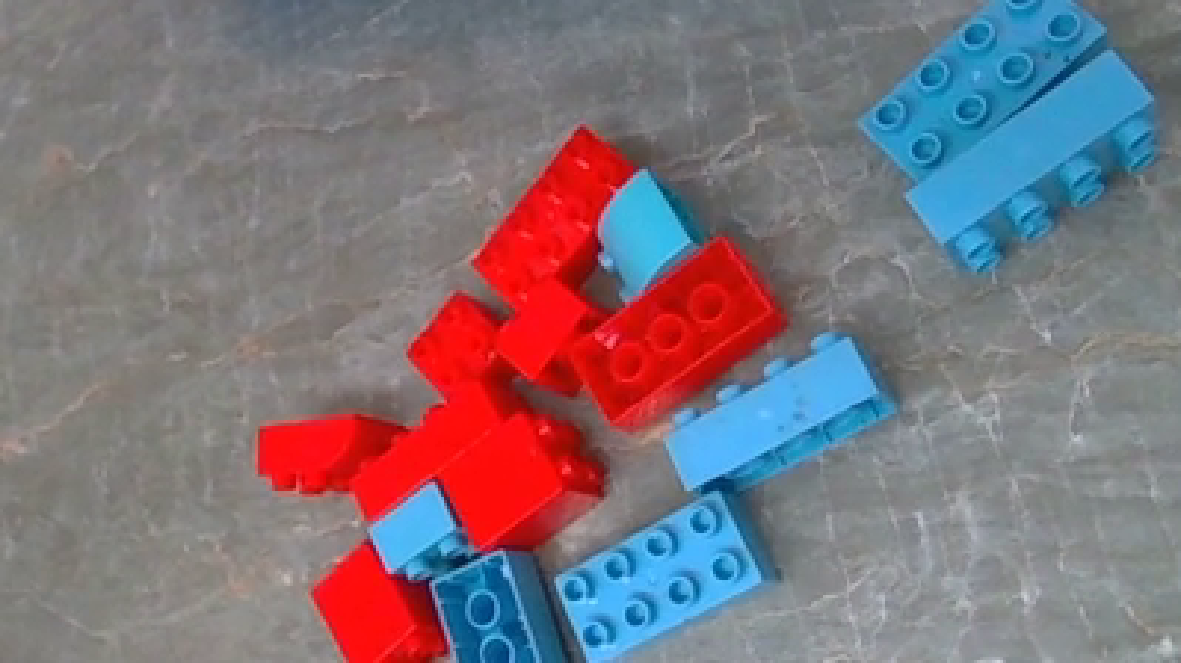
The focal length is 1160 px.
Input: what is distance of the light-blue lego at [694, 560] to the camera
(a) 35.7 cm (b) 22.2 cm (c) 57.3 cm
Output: a
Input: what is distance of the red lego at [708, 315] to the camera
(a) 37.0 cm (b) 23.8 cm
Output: a
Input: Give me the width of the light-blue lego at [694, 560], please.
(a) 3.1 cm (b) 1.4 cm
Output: a
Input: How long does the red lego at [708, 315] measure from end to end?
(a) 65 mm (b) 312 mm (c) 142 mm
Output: a
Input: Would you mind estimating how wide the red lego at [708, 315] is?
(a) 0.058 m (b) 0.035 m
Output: b
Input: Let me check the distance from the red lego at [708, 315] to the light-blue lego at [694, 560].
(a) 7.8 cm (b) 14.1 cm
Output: a
